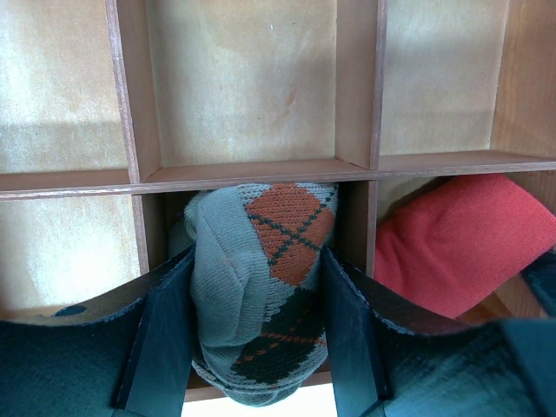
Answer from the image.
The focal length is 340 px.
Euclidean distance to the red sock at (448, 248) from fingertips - 3 in
